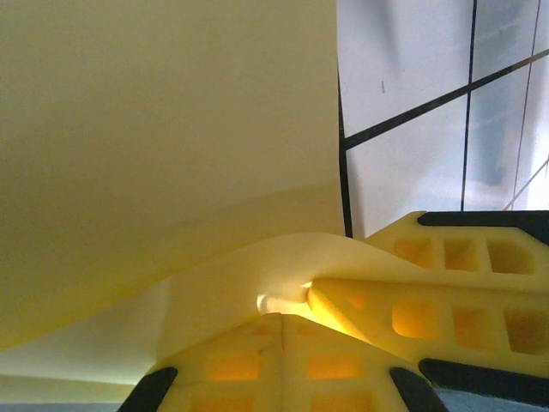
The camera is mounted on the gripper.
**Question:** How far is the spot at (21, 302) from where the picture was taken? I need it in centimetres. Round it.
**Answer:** 6 centimetres

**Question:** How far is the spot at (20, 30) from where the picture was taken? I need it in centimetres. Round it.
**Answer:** 5 centimetres

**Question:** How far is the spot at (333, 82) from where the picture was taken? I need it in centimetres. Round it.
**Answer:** 10 centimetres

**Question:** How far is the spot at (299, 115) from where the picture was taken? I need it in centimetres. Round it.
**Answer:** 9 centimetres

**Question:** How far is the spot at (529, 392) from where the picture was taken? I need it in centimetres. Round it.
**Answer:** 7 centimetres

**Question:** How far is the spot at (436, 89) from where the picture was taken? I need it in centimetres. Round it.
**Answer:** 14 centimetres

